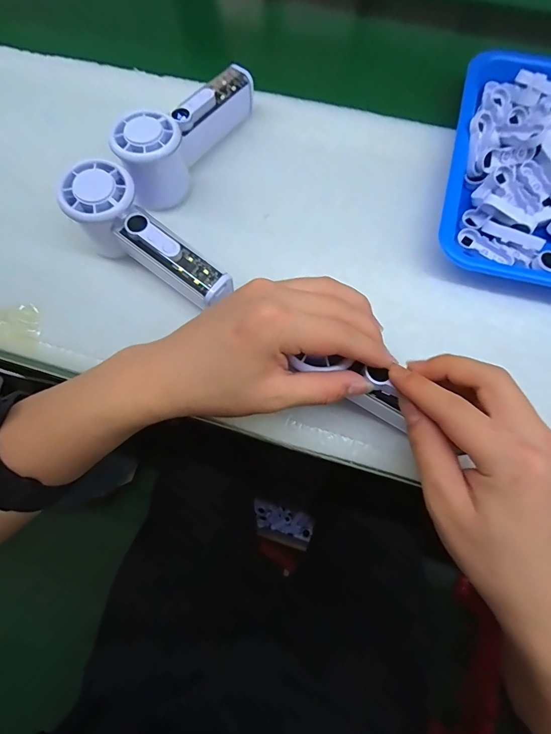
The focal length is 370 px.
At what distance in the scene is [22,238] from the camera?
23.85 inches

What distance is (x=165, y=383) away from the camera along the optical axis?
0.217 metres

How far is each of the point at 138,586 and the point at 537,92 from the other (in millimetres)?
671

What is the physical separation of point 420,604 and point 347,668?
0.320 feet

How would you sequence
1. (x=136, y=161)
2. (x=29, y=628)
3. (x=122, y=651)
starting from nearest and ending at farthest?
(x=136, y=161) → (x=122, y=651) → (x=29, y=628)

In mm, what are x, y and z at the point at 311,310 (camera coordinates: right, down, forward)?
(20, -32, 208)

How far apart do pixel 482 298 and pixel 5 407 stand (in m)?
0.369

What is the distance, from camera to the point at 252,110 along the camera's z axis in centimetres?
37.1

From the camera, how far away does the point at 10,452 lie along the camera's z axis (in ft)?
0.716

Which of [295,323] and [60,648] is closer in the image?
[295,323]

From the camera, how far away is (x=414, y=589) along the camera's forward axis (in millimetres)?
391

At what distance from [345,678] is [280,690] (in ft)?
0.222

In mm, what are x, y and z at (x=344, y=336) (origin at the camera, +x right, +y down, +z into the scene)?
(39, -17, 212)

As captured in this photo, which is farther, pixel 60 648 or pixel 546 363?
pixel 60 648

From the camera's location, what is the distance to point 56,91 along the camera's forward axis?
0.510 meters

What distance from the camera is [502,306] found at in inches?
12.30

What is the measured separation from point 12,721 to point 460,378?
0.811 m

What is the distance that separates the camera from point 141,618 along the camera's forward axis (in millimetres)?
412

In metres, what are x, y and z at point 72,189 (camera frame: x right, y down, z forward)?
(-0.155, -0.136, 0.282)

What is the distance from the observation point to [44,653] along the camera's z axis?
0.615 meters

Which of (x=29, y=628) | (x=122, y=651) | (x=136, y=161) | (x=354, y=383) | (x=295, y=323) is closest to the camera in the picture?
(x=295, y=323)

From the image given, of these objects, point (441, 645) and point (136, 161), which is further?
point (441, 645)

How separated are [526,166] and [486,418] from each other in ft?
0.889
